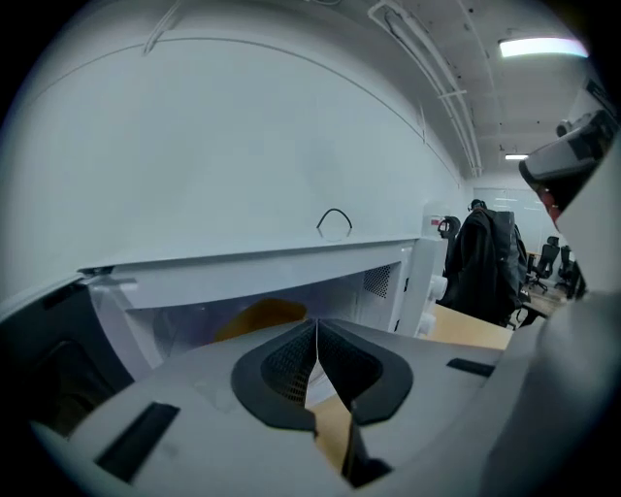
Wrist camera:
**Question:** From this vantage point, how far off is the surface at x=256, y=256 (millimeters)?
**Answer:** 90 mm

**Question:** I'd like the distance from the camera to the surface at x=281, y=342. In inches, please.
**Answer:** 2.8 in

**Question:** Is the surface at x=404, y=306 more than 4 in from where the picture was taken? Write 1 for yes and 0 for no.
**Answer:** 1

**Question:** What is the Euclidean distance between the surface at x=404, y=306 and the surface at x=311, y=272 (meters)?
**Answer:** 0.196 m

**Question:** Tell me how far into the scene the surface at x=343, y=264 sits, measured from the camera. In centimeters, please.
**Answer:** 12.9 cm

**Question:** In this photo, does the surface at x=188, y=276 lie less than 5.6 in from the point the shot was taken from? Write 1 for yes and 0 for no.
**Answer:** 1

